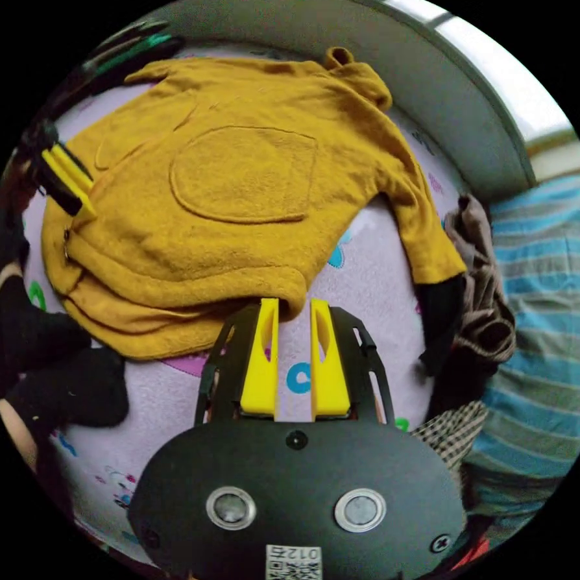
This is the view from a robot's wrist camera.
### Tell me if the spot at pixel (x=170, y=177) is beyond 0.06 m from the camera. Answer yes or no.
yes

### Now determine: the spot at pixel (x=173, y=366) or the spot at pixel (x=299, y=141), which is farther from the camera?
spot at pixel (x=299, y=141)

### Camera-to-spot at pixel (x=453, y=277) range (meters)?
0.213

